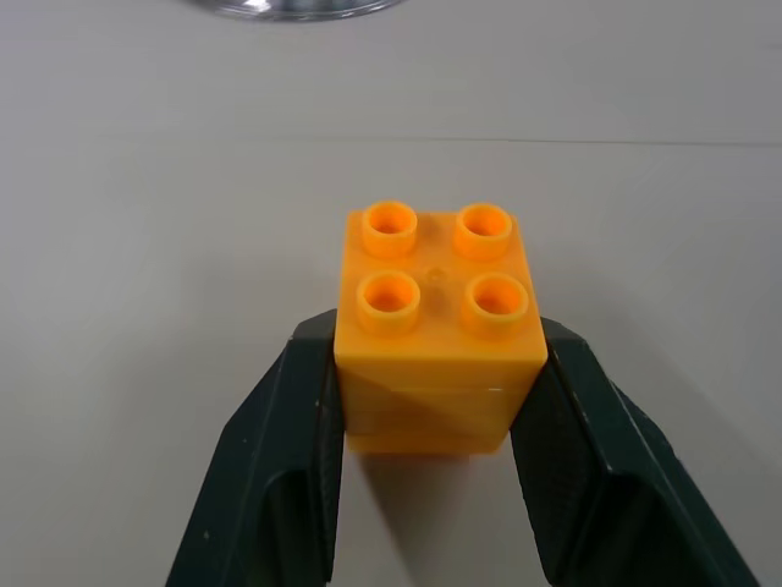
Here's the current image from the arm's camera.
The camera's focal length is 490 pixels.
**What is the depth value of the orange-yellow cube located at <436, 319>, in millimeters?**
73 millimeters.

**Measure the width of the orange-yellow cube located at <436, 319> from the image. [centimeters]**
3.1 centimeters.

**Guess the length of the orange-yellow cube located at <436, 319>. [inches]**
1.7 inches.

